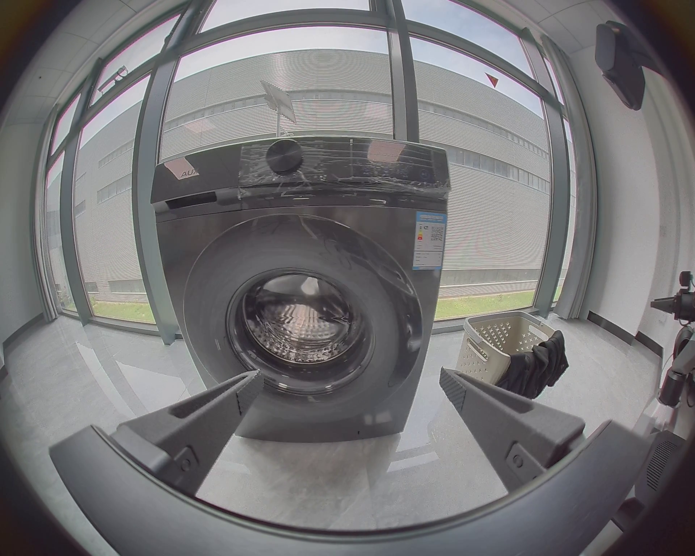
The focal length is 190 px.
Along the camera's viewing axis, the surface at (243, 265) is 11in out.
Along the camera's viewing axis, the surface at (479, 283) is 45in out.
Along the camera's viewing axis, the surface at (344, 232) is 11in out.
Along the camera's viewing axis, the surface at (368, 318) is 13in out.
Along the camera's viewing axis, the surface at (181, 218) is 11in out.
